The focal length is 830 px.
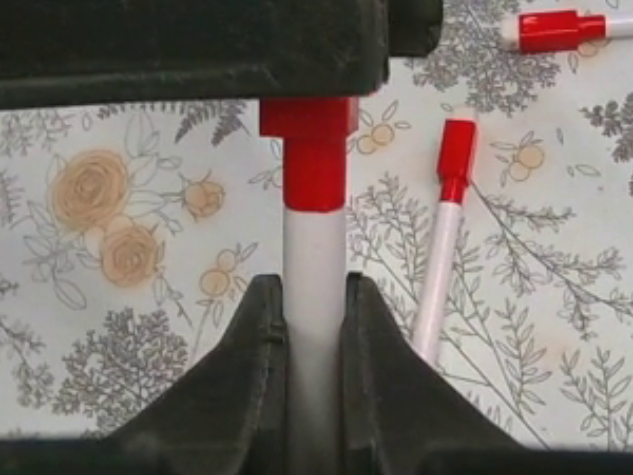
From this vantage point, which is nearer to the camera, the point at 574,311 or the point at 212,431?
the point at 212,431

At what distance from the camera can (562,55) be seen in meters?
0.331

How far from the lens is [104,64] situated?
0.325 ft

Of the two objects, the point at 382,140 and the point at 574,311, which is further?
the point at 382,140

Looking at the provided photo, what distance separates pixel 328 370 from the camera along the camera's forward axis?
116 mm

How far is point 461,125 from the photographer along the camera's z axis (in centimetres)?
31.7

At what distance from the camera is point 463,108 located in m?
0.327

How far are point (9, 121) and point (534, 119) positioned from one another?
24.7 centimetres

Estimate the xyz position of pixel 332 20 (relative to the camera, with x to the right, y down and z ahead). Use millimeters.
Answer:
(2, -24, 91)

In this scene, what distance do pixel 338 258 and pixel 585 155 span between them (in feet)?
0.729

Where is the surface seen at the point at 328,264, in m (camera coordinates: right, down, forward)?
(0.002, 0.004, 0.116)

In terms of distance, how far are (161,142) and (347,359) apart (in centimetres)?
28.1

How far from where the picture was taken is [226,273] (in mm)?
338

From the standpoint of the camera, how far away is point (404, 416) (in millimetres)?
86

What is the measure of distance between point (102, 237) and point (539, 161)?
0.186m

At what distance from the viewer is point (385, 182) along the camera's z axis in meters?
0.333

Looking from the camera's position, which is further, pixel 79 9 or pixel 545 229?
pixel 545 229

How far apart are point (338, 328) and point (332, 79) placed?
4.0 cm

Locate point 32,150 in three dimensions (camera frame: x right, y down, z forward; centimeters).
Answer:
(-13.3, -4.1, 39.0)

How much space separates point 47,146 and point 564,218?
0.236 metres

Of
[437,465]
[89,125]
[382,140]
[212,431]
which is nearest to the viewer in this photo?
[437,465]

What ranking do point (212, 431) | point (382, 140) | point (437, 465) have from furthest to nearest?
point (382, 140)
point (212, 431)
point (437, 465)

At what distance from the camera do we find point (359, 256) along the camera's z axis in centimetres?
32.5
